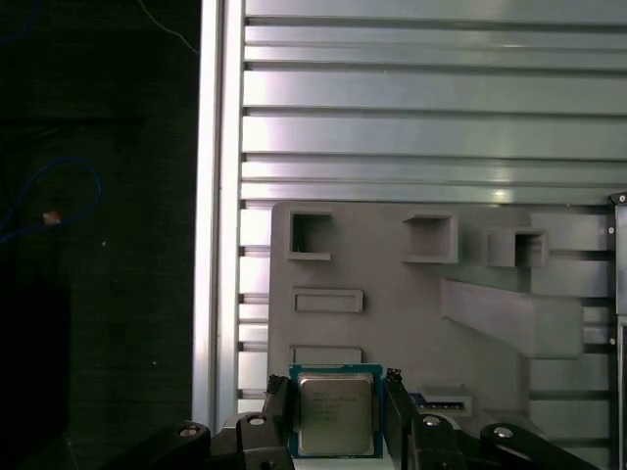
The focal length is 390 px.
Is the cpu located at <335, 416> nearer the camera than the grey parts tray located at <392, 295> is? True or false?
True.
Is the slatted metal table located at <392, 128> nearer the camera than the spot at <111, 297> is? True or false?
True.
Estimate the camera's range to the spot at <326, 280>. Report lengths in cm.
32.0 cm.
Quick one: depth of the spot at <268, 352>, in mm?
318 mm.
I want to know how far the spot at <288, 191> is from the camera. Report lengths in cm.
33.0 cm.
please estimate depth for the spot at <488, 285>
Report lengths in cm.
32.2 cm.
